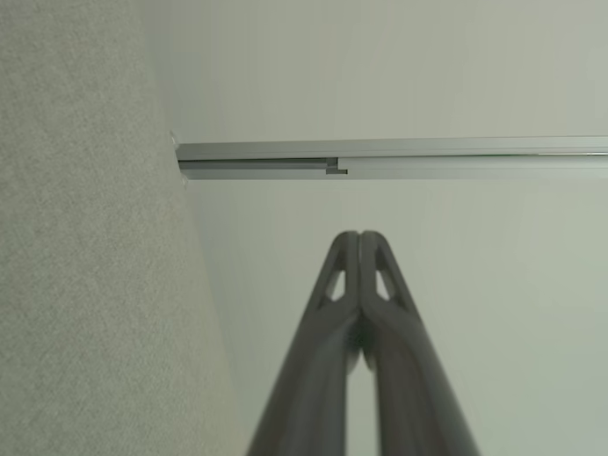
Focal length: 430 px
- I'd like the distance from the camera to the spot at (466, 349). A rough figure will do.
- 83 cm
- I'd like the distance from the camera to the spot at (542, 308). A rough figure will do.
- 76 cm
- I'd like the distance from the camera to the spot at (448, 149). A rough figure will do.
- 65 cm
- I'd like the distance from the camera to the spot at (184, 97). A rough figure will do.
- 66 cm
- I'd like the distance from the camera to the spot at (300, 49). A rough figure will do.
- 60 cm
